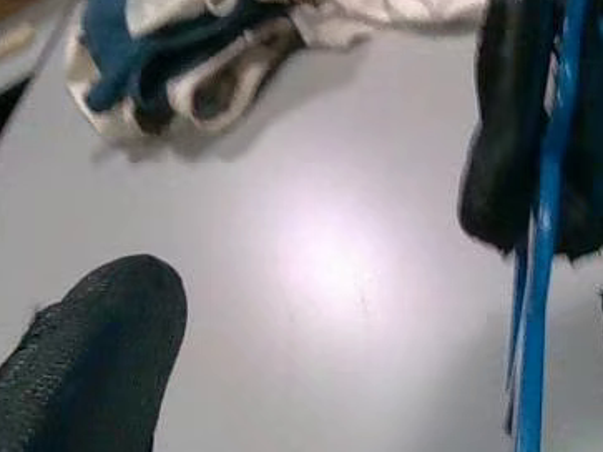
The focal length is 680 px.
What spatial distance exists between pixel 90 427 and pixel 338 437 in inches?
11.80

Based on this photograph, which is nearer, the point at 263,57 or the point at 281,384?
the point at 281,384

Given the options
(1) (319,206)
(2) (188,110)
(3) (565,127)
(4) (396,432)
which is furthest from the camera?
(2) (188,110)

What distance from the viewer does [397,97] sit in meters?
0.511

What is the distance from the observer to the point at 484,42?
14.5cm

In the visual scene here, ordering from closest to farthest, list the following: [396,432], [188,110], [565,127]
1. [565,127]
2. [396,432]
3. [188,110]

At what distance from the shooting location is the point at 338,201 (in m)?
0.471

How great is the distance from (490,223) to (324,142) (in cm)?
38.8

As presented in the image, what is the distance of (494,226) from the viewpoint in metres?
0.142

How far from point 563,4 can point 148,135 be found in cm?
55.0

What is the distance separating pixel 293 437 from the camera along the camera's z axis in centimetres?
36.7

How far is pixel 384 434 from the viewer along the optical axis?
1.110 ft

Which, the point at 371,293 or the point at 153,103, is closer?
the point at 371,293

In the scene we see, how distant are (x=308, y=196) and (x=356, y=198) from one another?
44 millimetres

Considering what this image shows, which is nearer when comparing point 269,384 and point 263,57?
point 269,384

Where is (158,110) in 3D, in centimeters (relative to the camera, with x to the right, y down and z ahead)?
(-12.9, -10.5, 63.0)

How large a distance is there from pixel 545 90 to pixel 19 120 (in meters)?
0.877

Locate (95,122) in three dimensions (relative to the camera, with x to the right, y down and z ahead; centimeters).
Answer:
(-20.5, -10.3, 69.1)

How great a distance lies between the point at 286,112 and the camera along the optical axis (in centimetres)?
58.0

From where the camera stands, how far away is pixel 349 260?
0.429 m

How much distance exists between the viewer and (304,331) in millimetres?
411

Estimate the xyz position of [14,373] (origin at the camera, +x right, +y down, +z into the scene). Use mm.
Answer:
(-29, 15, 69)

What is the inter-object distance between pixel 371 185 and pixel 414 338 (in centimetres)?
13.4
